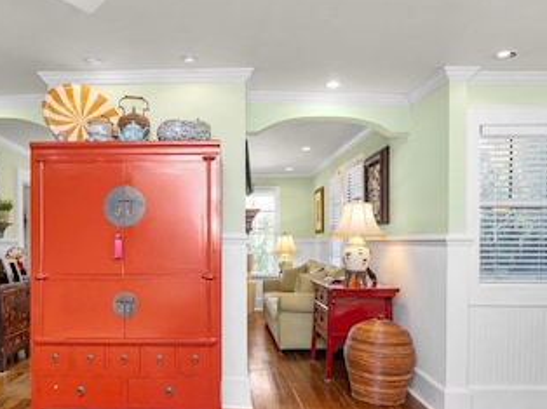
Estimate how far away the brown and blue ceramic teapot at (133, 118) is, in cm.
279.7
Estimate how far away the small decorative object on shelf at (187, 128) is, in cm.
280.7
